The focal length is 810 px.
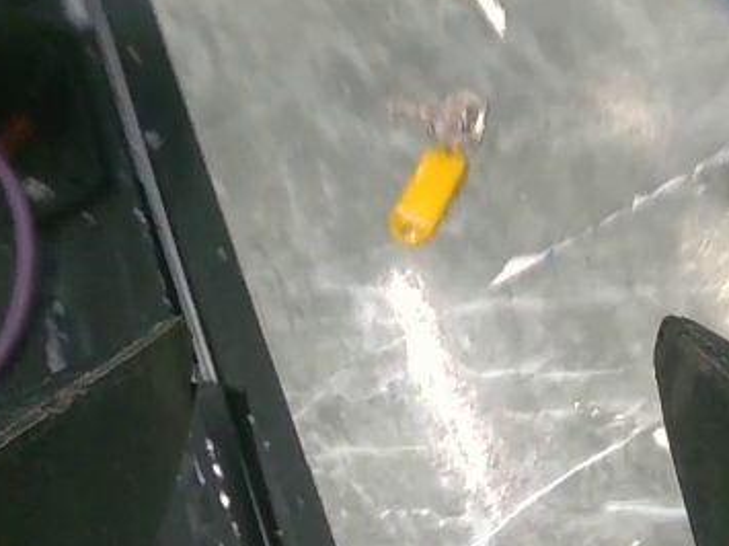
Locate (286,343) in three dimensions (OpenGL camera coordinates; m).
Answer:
(-0.033, -0.031, -0.363)

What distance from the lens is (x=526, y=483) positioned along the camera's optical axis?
302 mm

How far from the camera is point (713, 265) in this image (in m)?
0.293

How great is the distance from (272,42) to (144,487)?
12.72 inches

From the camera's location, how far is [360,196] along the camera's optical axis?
368 mm

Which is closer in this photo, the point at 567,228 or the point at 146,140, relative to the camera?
the point at 567,228

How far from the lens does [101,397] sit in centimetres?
11.5

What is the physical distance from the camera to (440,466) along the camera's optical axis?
1.045 feet

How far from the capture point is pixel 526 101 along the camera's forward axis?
0.345 m

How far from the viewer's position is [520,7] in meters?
0.360

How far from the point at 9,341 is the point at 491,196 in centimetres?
25.0

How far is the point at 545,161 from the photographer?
33.4 cm

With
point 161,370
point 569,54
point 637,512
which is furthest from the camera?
point 569,54

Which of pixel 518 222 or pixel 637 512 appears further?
pixel 518 222

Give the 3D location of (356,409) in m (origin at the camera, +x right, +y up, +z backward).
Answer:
(-0.003, -0.056, -0.340)

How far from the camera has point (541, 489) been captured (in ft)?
0.981

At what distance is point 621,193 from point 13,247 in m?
0.312

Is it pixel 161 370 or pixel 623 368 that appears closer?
pixel 161 370

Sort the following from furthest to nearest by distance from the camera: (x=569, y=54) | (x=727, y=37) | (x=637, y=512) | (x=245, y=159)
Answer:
(x=245, y=159)
(x=569, y=54)
(x=727, y=37)
(x=637, y=512)

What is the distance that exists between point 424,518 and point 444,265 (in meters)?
0.102

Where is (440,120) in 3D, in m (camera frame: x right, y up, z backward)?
(0.035, 0.069, -0.360)

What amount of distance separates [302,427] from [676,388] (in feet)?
0.760

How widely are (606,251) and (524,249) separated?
1.33 inches
